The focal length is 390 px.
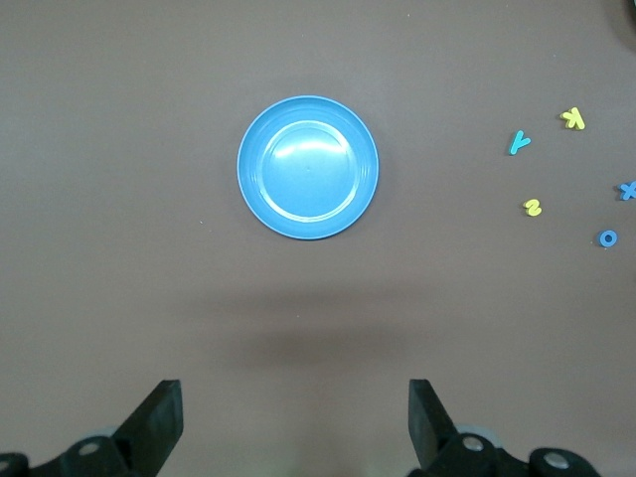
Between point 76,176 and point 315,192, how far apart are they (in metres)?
0.352

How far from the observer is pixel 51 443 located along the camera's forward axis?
611 mm

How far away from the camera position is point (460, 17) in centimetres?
53.4

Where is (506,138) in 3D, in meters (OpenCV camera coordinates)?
(0.268, -0.151, 0.555)

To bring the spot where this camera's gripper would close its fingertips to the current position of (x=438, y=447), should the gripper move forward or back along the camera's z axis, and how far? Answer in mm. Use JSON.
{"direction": "back", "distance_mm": 51}

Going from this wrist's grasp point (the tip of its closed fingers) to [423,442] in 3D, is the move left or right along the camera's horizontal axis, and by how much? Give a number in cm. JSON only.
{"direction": "right", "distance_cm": 4.5}

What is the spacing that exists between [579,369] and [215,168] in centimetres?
63.9

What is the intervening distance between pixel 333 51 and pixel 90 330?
1.812 ft

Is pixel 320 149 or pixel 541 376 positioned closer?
pixel 320 149

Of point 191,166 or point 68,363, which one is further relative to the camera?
point 68,363

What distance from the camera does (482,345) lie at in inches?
23.31

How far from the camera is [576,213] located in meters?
0.568

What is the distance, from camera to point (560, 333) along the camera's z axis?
590 millimetres

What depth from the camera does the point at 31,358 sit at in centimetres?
59.4

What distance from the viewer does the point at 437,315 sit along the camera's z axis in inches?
23.08

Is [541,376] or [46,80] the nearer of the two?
[46,80]

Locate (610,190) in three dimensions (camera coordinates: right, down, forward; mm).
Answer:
(428, -78, 565)

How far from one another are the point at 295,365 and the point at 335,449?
0.510 feet

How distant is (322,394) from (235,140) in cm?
40.7

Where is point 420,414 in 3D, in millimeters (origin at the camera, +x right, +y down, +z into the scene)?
(34, 59, 131)

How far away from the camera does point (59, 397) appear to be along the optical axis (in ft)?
1.974

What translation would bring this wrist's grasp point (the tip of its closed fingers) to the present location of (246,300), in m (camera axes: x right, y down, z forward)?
(-0.102, 0.025, 0.419)

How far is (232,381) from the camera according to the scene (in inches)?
23.57

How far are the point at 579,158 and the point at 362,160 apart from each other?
1.053 ft

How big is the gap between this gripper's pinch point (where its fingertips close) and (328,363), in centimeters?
44.9
